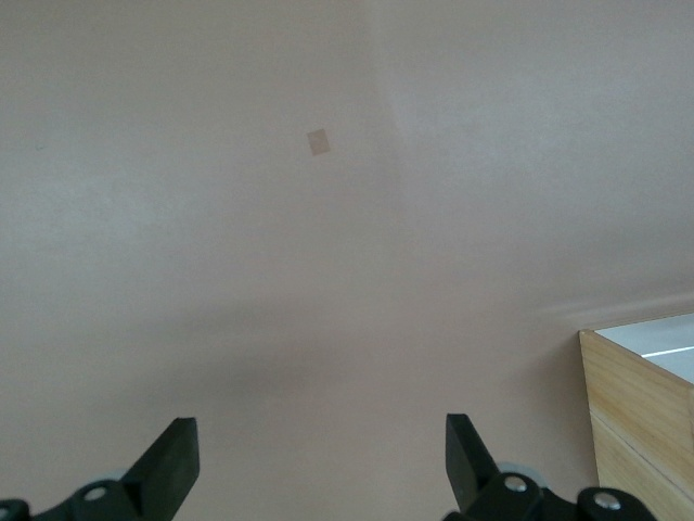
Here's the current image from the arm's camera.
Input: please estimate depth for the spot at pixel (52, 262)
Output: 22.7 in
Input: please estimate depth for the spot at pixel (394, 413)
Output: 23.0 in
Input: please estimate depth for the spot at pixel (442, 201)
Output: 21.6 in
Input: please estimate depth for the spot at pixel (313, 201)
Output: 21.8 in
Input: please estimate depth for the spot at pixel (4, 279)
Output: 22.9 in
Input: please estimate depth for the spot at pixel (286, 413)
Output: 23.2 in
